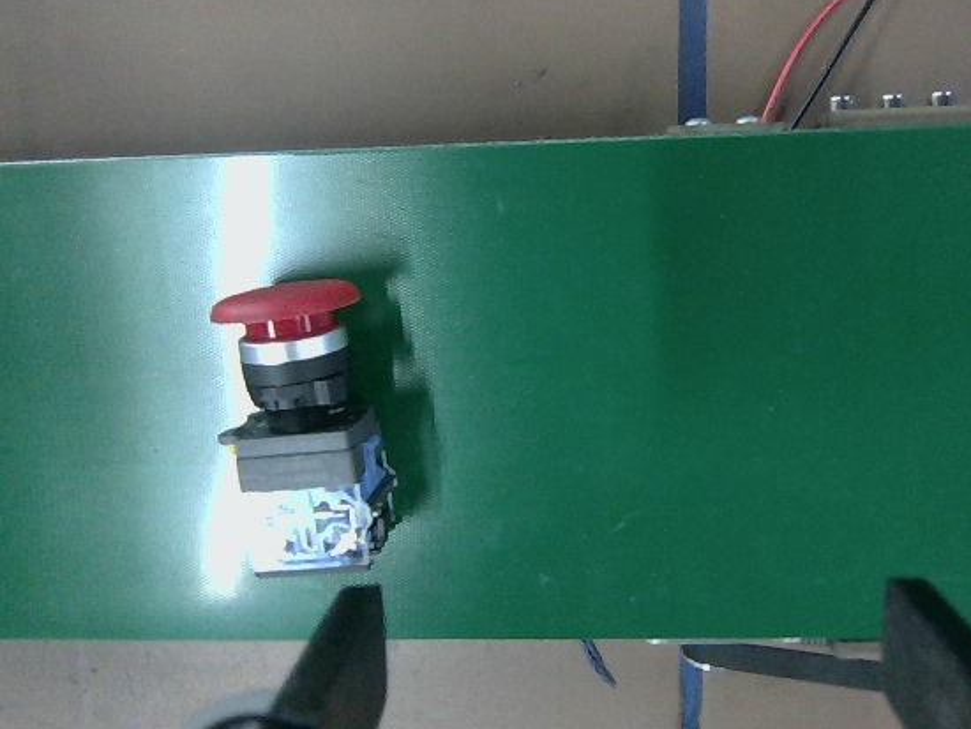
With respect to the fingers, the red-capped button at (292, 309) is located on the left.
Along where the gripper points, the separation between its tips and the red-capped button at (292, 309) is 7.2 cm.
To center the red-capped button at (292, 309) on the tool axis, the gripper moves 8.8 cm left and 4.9 cm up.
